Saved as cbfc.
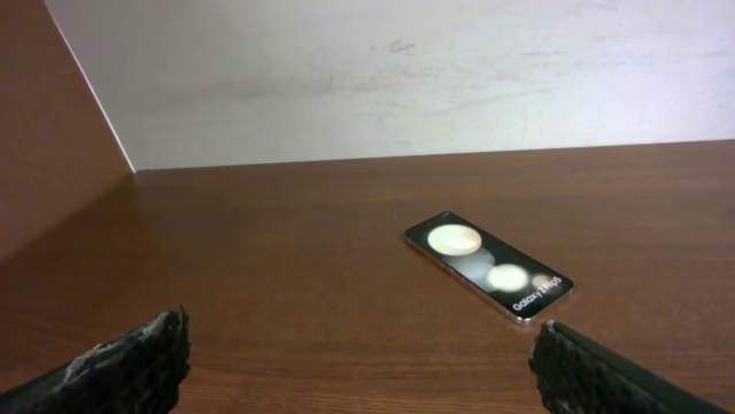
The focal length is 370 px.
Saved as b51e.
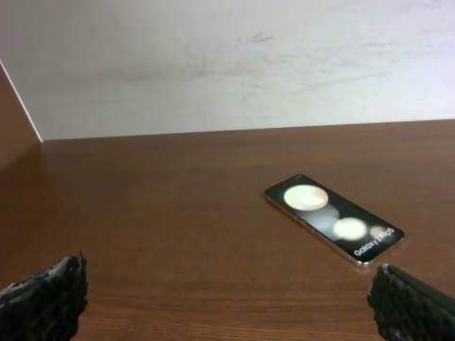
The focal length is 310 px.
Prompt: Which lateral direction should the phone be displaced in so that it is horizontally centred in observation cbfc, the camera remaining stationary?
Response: Left

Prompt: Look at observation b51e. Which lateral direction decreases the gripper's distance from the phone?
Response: Right

